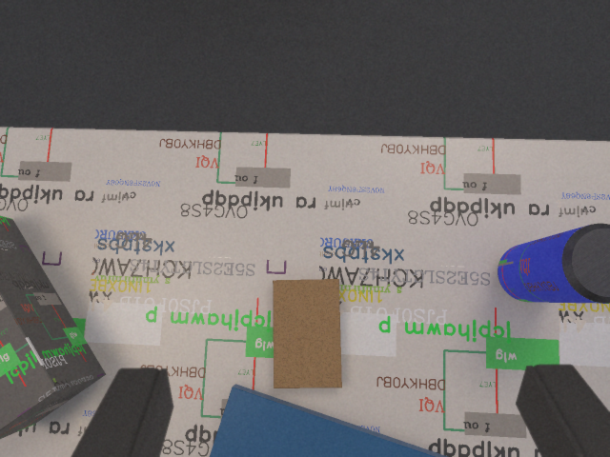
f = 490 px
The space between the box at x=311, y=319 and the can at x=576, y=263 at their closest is 15 centimetres.
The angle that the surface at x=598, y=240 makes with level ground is 0°.
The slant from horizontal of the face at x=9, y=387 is 0°.
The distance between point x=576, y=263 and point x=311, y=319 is 22 centimetres.
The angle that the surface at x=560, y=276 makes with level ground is 89°.
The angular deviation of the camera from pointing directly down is 9°.
